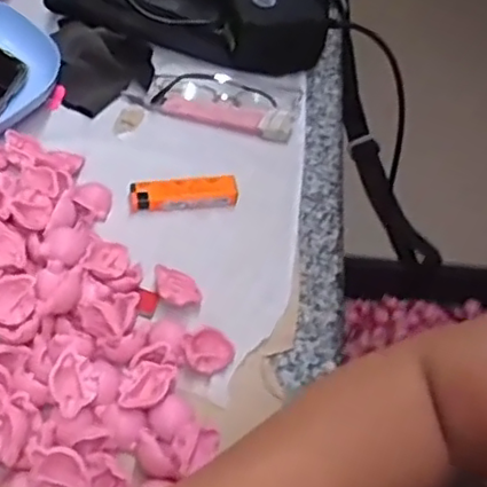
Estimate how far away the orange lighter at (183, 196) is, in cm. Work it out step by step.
Opposite edges: (129, 197), (237, 189)
Physical span ≈ 8.3 cm
Span in the image = √((237 - 129)² + (197 - 189)²) = 108 px
Focal length ≈ 690 px
Distance = focal length · physical span / span in the image = 690 · 8.3 / 108 = 53.0 cm
